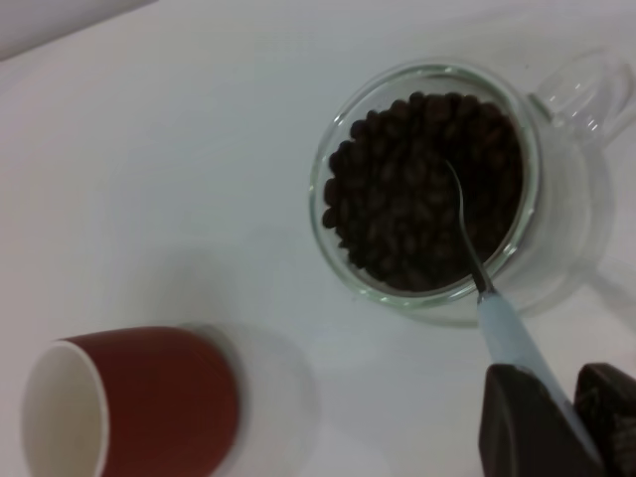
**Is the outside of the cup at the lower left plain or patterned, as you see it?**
Plain, with no visible pattern

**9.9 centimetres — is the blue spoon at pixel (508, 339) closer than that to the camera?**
No

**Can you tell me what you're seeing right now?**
I see my dark gripper fingers at the bottom right holding a spoon with a light blue handle, its tip in a see-through mug of coffee beans, with a dark red cup on its side on a white surface.

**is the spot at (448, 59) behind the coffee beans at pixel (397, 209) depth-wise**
Yes

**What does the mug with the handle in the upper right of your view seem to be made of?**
It seems to be made of clear glass.

